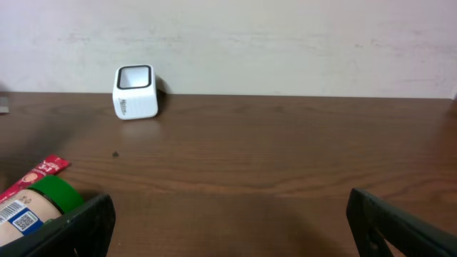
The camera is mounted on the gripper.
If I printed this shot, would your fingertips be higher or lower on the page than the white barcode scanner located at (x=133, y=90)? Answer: lower
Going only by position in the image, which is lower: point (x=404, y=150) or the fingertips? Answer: the fingertips
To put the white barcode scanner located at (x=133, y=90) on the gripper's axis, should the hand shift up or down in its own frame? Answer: down
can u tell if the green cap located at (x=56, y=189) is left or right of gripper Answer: left
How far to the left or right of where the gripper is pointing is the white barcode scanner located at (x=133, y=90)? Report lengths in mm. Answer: left: 192 mm
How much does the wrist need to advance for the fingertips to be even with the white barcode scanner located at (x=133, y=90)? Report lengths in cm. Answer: around 38.7 cm
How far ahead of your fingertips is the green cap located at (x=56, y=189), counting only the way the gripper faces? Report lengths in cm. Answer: around 12.0 cm
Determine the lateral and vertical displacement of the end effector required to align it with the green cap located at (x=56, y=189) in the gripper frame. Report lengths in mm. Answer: left: 180 mm and down: 89 mm
